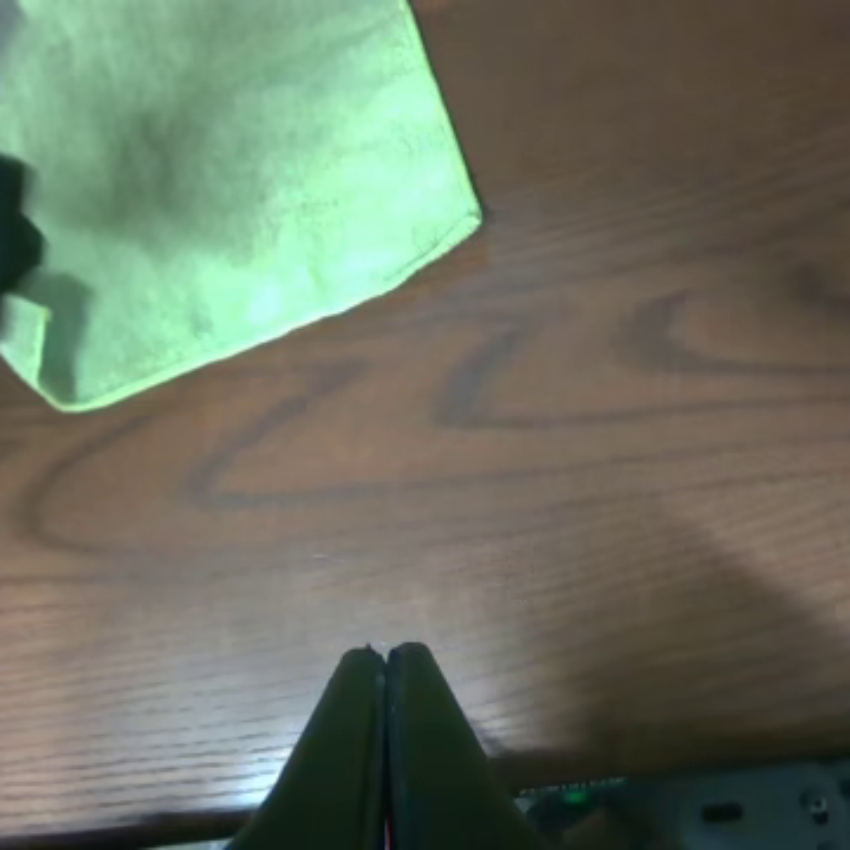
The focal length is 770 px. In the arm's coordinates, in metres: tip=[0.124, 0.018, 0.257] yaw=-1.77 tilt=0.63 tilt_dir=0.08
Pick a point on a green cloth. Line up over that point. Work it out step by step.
Green cloth: pixel (227, 126)
Where the gripper would land: (493, 598)
Error right in the picture: about -0.138 m
Error up in the picture: about 0.251 m
Picture right, in the arm's axes = (cos(yaw), sin(yaw)) = (cos(-1.77), sin(-1.77)) = (-0.198, -0.980)
Picture up, in the arm's axes = (-sin(yaw), cos(yaw)) = (0.980, -0.198)
Move = error right * picture right + error up * picture up = -0.138 * (-0.198, -0.980) + 0.251 * (0.980, -0.198) = (0.273, 0.086) m
New position = tip + move = (0.124, 0.018) + (0.273, 0.086) = (0.397, 0.104) m
Distance to move = sqrt(0.273^2 + 0.086^2) = 0.286 m
Lined up before moving (within 0.02 m)? 0.286 >= 0.02, so no
